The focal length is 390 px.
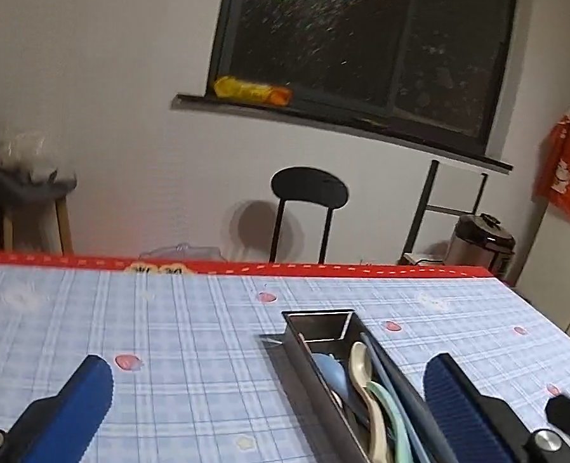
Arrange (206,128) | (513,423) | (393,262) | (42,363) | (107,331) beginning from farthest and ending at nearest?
(393,262), (206,128), (107,331), (42,363), (513,423)

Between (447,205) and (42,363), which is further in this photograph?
(447,205)

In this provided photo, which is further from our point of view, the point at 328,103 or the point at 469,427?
the point at 328,103

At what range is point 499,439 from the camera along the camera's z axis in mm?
67

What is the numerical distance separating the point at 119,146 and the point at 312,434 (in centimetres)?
108.2

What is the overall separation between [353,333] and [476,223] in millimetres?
1180

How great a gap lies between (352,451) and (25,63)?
127.6 cm

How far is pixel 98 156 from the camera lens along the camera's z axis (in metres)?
1.124

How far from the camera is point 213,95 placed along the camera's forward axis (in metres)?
1.202

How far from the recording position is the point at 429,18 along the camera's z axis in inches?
56.14

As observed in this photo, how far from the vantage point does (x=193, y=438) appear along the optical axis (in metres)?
0.294

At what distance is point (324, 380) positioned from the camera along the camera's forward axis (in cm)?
34.4

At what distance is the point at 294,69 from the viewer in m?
1.344

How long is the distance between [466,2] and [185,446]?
6.342 ft

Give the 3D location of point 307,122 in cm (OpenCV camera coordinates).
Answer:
(7.9, -37.7, 131.8)

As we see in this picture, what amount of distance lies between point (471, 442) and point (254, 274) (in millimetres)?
525

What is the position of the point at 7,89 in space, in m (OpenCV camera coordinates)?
(-0.849, -0.454, 0.928)

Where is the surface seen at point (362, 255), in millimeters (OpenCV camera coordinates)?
(330, 99, 1639)

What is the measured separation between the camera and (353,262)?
1635 millimetres

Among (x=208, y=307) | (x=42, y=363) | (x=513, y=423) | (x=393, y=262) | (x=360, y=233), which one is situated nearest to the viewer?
(x=513, y=423)

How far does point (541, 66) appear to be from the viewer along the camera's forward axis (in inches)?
60.70

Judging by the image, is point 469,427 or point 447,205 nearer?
point 469,427

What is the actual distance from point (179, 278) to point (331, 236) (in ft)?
3.477
